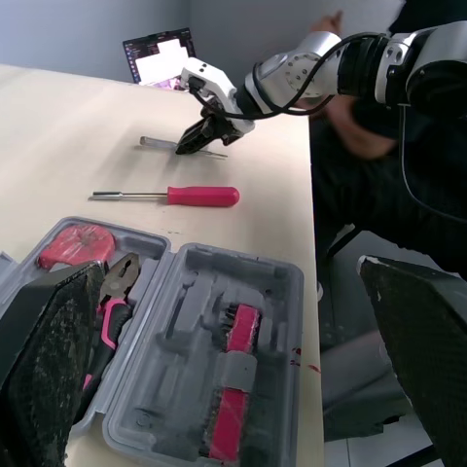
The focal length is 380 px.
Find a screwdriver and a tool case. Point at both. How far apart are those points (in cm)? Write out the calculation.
Screwdriver: at (212, 197), depth ≈ 45.0 cm
Tool case: at (164, 375), depth ≈ 27.1 cm
Gap across the image ≈ 15.0 cm
Depth gap = 45.0 - 27.1 = 17.9 cm
Straight-line distance = √(gap across the image² + depth gap²) = √(15.0² + 17.9²) = 23.4 cm
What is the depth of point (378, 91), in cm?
36.7
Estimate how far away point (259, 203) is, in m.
0.470
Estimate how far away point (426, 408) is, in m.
0.075
